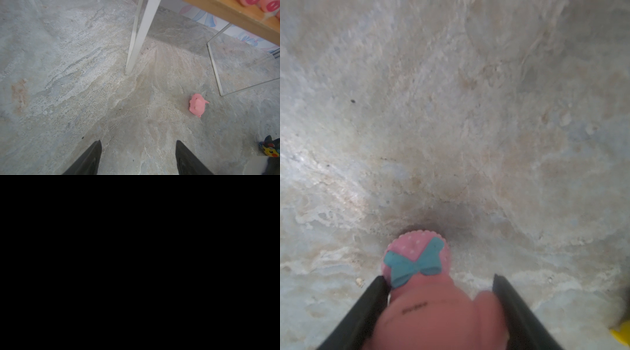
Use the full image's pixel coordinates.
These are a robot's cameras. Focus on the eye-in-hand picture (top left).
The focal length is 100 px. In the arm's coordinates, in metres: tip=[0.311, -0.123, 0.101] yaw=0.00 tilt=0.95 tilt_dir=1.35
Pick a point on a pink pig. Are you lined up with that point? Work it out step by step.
Pink pig: at (197, 104)
Spot straight below the gripper: (124, 142)
Error right in the picture ≈ 0.154 m
Error up in the picture ≈ 0.068 m
Picture right, in the arm's axes = (cos(yaw), sin(yaw)) = (cos(0.00), sin(0.00)) = (1.000, 0.000)
Picture up, in the arm's axes = (-sin(yaw), cos(yaw)) = (0.000, 1.000)
Move = error right · picture right + error up · picture up = 0.154 · (1.000, 0.000) + 0.068 · (0.000, 1.000) = (0.154, 0.068) m
New position = tip + move = (0.311, -0.123) + (0.154, 0.068) = (0.465, -0.055) m
Distance to move = √(0.154² + 0.068²) = 0.168 m
Lined up (within 0.02 m)? 0.168 ≥ 0.02, so no
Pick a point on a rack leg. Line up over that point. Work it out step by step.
Rack leg: at (136, 45)
Spot straight below the gripper: (124, 142)
Error right in the picture ≈ -0.002 m
Error up in the picture ≈ 0.125 m
Picture right, in the arm's axes = (cos(yaw), sin(yaw)) = (cos(0.00), sin(0.00)) = (1.000, 0.000)
Picture up, in the arm's axes = (-sin(yaw), cos(yaw)) = (0.000, 1.000)
Move = error right · picture right + error up · picture up = -0.002 · (1.000, 0.000) + 0.125 · (0.000, 1.000) = (-0.002, 0.125) m
New position = tip + move = (0.311, -0.123) + (-0.002, 0.125) = (0.309, 0.002) m
Distance to move = √((-0.002)² + 0.125²) = 0.125 m
Already lined up (within 0.02 m)? 0.125 ≥ 0.02, so no
